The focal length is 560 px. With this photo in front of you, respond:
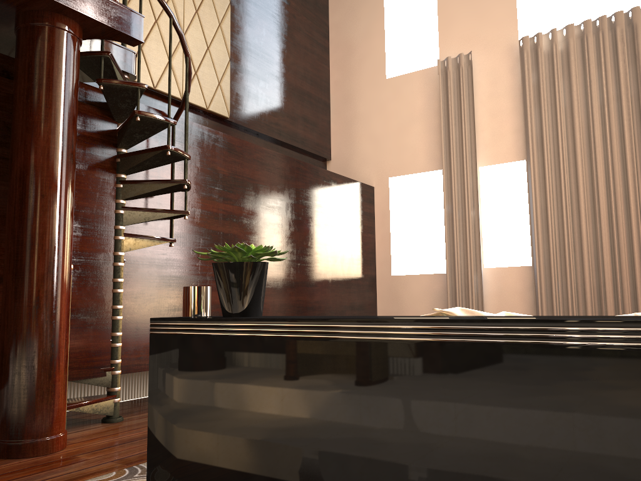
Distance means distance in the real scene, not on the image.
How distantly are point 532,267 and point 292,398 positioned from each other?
183 inches

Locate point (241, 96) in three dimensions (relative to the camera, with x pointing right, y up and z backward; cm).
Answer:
(-79, 144, -555)

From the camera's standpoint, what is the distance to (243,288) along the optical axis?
146 centimetres

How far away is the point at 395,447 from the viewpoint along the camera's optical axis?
111cm

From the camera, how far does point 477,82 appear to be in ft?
19.5

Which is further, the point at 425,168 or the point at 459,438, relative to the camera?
the point at 425,168

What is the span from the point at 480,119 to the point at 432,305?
2036 millimetres

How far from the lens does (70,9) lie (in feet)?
9.29

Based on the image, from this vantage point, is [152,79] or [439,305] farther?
[439,305]

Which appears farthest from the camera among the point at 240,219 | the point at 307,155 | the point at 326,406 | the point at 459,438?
the point at 307,155

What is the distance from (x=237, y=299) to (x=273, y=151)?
3621 mm

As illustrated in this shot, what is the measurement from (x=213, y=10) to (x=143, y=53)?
1.08 m

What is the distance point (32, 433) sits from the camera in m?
2.61

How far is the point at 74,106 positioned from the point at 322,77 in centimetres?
435

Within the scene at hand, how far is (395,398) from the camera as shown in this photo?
3.69ft

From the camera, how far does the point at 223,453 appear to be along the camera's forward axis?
4.47 ft

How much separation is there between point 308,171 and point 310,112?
4.79 ft

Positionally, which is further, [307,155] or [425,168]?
[307,155]

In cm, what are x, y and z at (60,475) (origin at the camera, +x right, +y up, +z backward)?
(-108, -98, -232)

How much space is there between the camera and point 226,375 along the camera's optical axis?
54.3 inches

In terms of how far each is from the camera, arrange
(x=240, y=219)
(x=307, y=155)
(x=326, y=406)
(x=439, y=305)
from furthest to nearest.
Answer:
(x=307, y=155)
(x=439, y=305)
(x=240, y=219)
(x=326, y=406)

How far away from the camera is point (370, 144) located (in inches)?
260

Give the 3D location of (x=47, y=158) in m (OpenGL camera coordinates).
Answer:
(-1.36, 0.41, -2.77)
